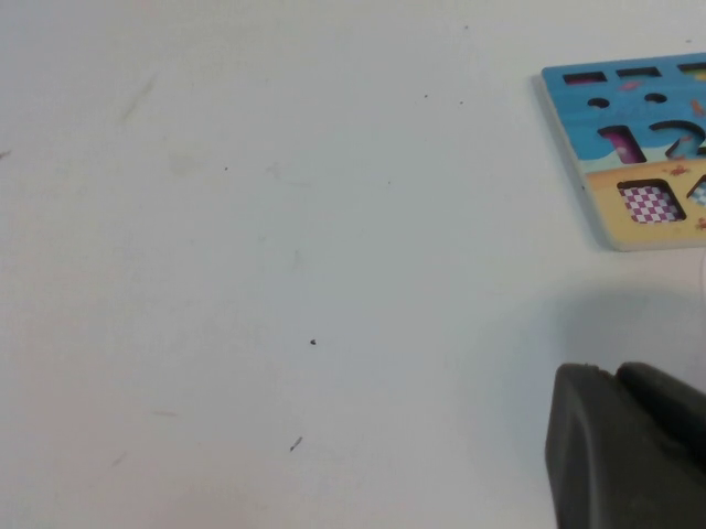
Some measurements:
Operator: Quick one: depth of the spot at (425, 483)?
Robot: Maybe 9.4 inches.
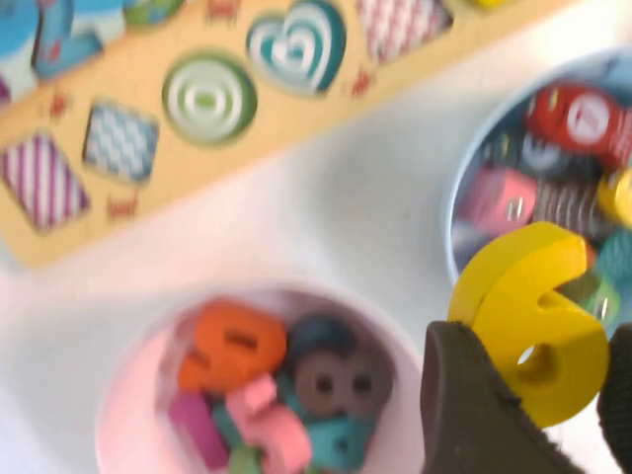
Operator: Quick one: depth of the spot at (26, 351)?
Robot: Maybe 9.6 inches.
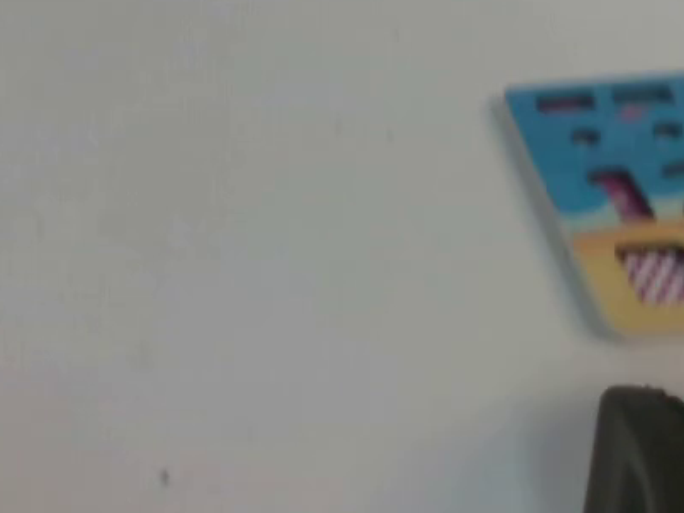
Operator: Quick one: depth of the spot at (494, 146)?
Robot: Maybe 17.4 inches.
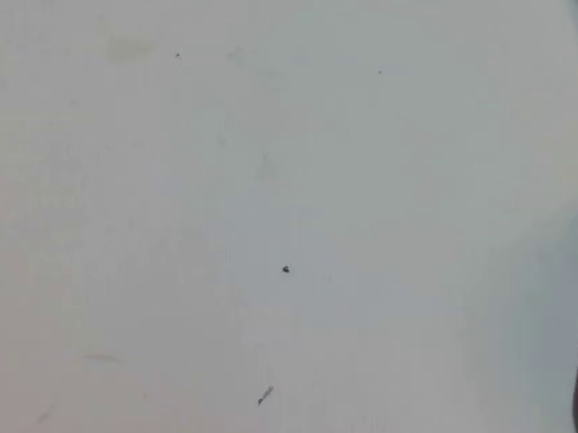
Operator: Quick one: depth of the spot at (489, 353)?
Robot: Maybe 10.2 inches.
